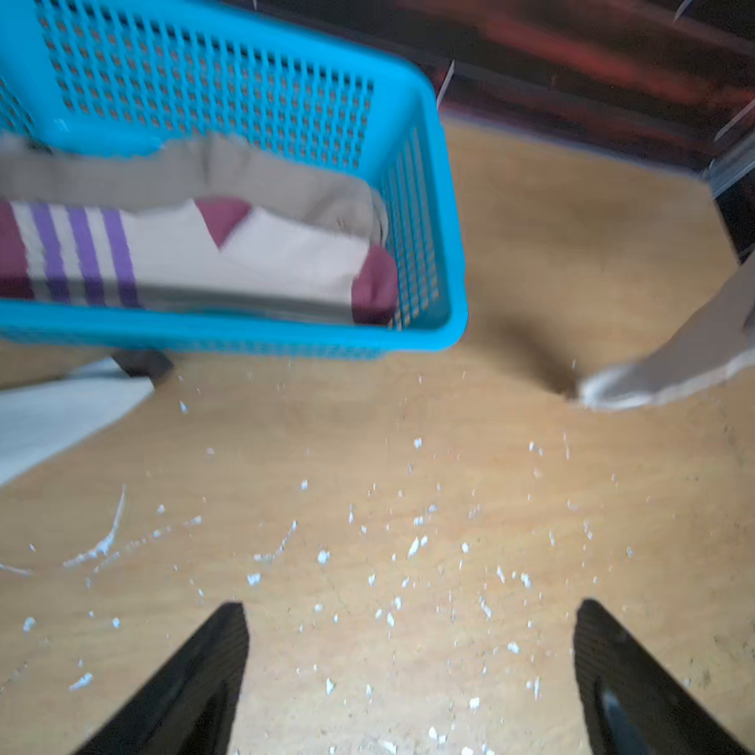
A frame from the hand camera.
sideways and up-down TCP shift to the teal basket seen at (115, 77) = Left by 22.6 cm, then up by 13.8 cm
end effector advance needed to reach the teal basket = 34.7 cm
